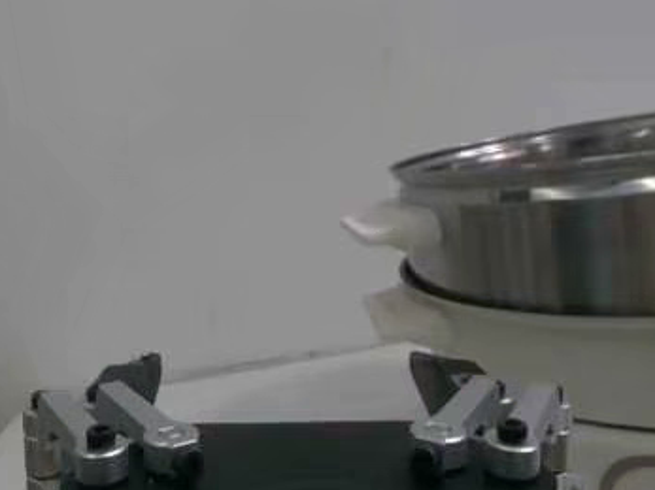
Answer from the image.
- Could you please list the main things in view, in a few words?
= Metal and white pot or steamer, robot gripper
- What's the range from the camera to the steamer at (646,281) (centimeters)? Round it. Number only.
= 29
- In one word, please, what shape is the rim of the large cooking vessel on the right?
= Round
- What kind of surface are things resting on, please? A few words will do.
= A white tabletop
